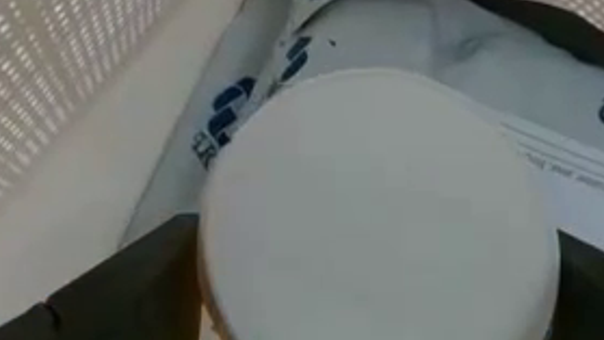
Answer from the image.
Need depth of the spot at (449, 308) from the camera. The depth is 0.086 meters.
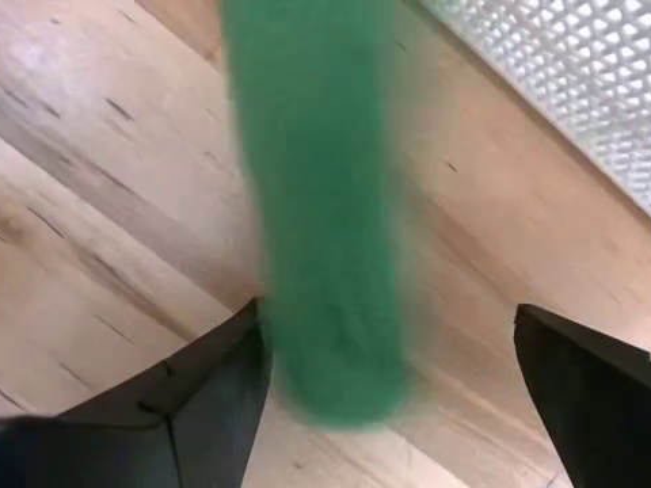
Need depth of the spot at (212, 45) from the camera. The depth is 0.109 meters.
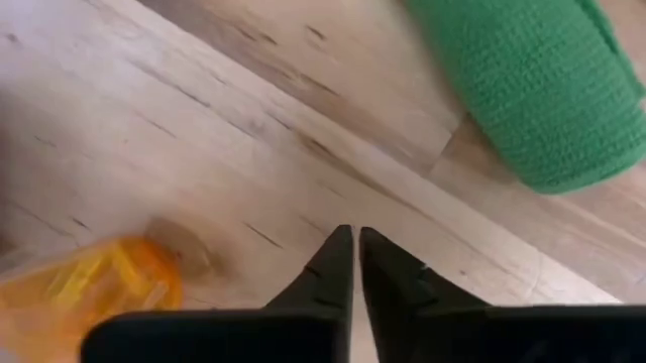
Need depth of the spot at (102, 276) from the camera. The depth is 0.096 meters.
